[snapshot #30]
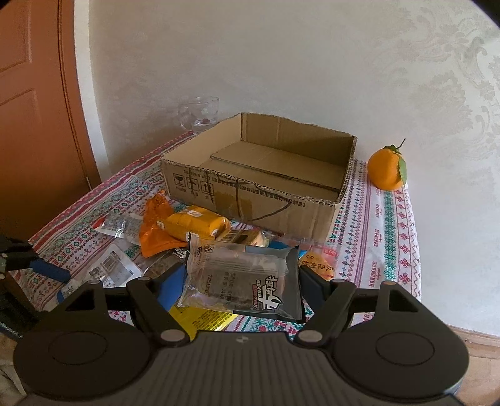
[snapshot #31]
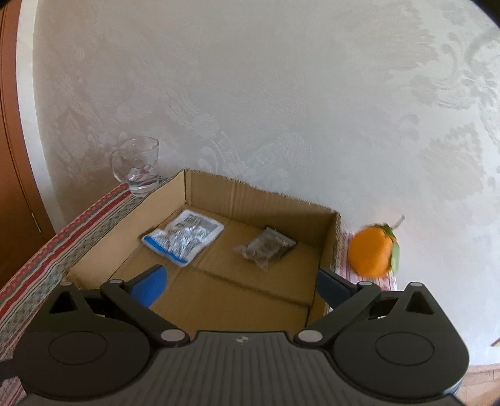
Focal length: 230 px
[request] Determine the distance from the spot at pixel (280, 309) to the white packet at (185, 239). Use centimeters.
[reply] Close to 15.4 cm.
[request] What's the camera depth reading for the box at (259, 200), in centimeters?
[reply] Somewhere near 34.3 cm.
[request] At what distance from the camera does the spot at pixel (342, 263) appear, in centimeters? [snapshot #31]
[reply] It's roughly 34.0 cm from the lens.
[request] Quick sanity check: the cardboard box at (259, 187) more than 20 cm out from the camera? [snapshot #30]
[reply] yes
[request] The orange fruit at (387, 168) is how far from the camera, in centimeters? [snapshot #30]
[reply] That's 36.0 cm.
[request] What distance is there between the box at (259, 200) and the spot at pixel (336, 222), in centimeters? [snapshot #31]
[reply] approx 11.6 cm
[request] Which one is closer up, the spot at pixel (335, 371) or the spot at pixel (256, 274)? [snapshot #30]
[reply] That would be the spot at pixel (335, 371).
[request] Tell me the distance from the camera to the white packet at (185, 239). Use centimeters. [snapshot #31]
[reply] I'd say 30.7 cm.
